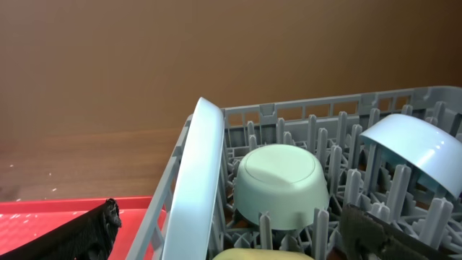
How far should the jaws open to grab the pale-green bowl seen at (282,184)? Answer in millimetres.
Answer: I'd say 109 millimetres.
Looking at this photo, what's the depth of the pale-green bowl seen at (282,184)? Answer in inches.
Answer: That's 9.7 inches.
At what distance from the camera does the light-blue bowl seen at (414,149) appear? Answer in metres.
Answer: Estimated at 0.245 metres.
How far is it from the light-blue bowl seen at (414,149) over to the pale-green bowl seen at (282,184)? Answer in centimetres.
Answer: Around 14.4 centimetres, point to point.
